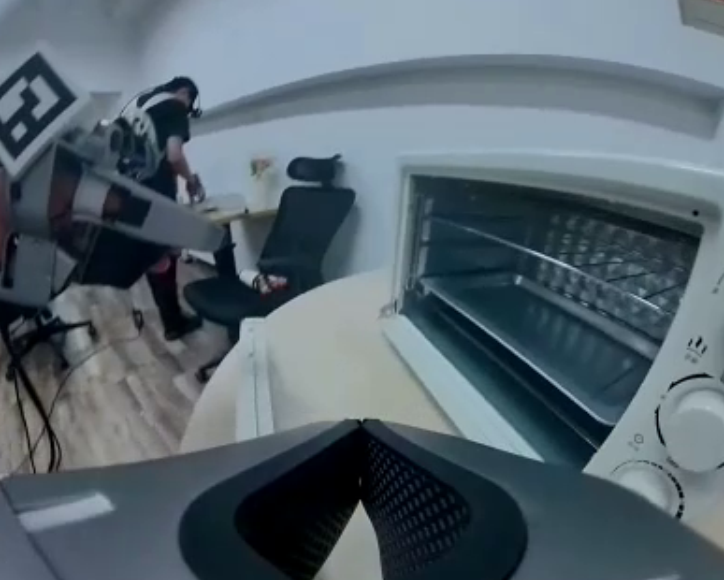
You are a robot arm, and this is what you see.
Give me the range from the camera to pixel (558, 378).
About 21.1 centimeters from the camera.
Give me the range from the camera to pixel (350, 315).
About 49.9 centimeters from the camera.
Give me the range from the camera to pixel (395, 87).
About 112.1 centimeters from the camera.
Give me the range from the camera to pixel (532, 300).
About 40.0 centimeters from the camera.
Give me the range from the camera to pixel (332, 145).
About 140.1 centimeters from the camera.
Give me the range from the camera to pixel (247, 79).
About 144.0 centimeters from the camera.
